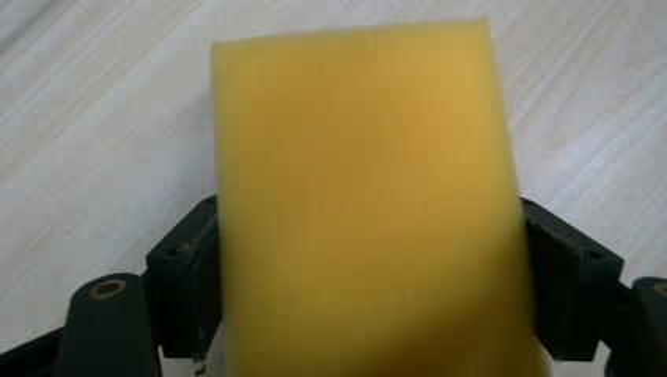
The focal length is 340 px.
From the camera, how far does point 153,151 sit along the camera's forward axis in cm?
11.2

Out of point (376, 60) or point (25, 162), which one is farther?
point (25, 162)

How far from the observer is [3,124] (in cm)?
11.3

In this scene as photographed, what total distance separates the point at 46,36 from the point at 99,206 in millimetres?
62

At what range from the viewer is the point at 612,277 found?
6.1cm

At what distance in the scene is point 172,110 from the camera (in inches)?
4.46

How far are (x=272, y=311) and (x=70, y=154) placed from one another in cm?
9.4

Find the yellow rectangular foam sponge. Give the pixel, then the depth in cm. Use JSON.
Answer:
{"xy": [365, 204], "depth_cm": 6.8}

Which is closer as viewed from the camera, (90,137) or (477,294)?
(477,294)

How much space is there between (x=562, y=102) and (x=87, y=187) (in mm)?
160

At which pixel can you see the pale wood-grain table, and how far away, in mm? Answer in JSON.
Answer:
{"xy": [87, 118], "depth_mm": 113}

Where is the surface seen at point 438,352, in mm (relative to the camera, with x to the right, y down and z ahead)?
(20, 32, 66)

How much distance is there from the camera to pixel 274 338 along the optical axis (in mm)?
67

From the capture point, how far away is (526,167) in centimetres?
11.2

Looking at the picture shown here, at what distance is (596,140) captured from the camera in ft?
0.370

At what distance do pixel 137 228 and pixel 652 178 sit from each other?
16.9 cm

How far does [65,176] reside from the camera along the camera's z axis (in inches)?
4.36

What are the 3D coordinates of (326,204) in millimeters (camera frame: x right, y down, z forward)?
(-1, 3, 68)

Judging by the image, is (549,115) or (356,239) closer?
(356,239)
